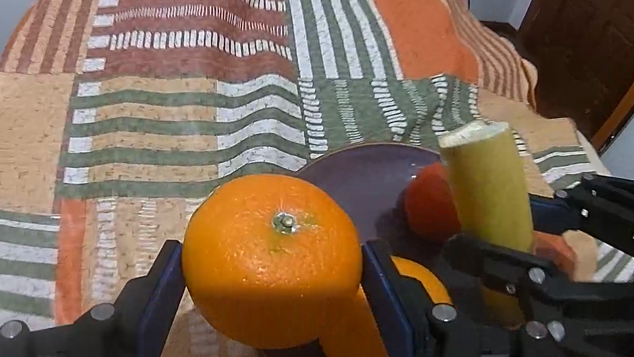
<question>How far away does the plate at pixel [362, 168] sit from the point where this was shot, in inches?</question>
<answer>Estimated at 8.8 in.</answer>
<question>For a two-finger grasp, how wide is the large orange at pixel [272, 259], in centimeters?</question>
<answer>That'd be about 5.0 cm.</answer>
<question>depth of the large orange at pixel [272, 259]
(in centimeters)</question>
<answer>The large orange at pixel [272, 259] sits about 9.1 cm away.</answer>
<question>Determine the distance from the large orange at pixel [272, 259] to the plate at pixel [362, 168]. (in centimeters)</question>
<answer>About 14.7 cm.</answer>
